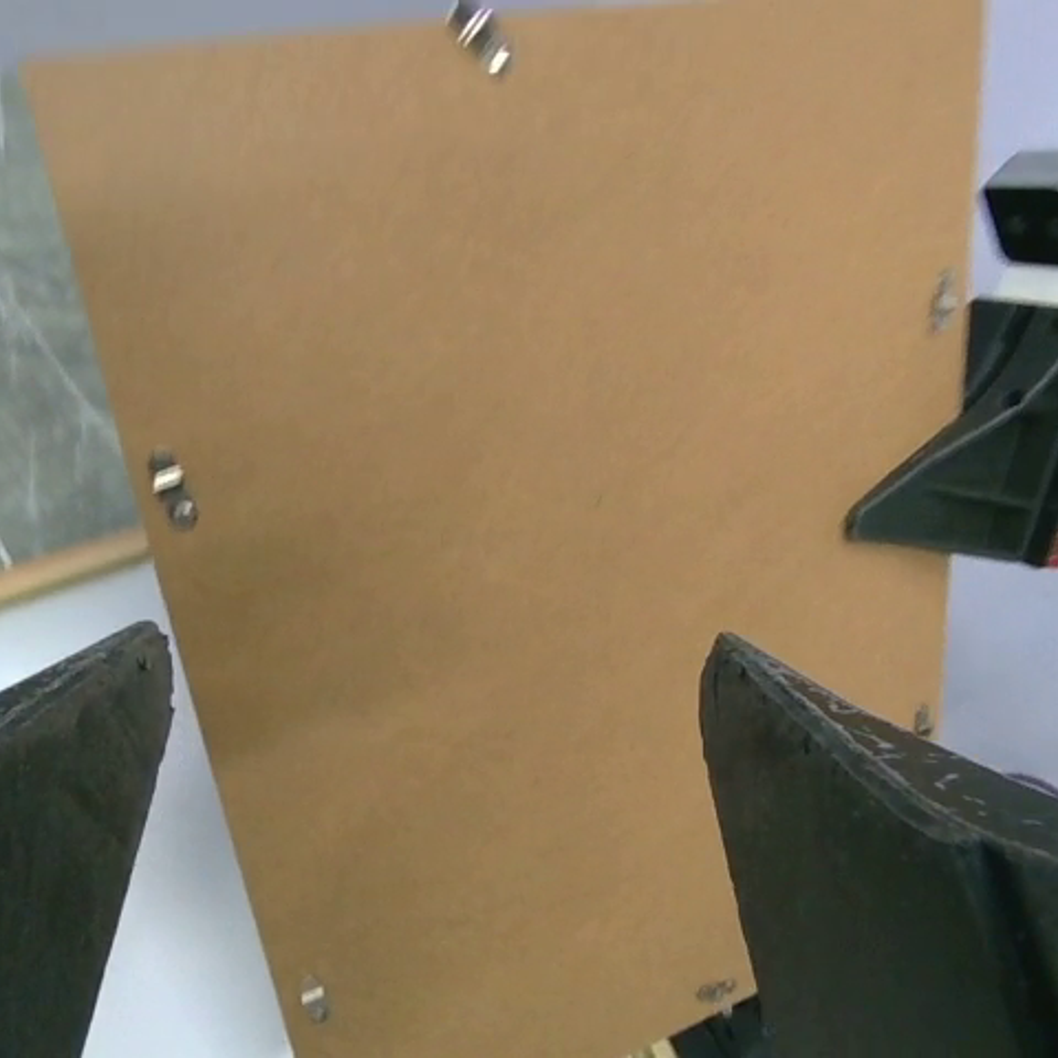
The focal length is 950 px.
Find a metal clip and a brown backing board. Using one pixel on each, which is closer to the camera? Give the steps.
Metal clip: at (168, 474), depth: about 25.2 cm
Brown backing board: at (525, 353), depth: about 28.4 cm
Depths: 25.2 < 28.4
Closer to the camera: metal clip
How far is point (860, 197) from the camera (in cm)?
31.6
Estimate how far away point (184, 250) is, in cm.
23.7
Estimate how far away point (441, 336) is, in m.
0.271
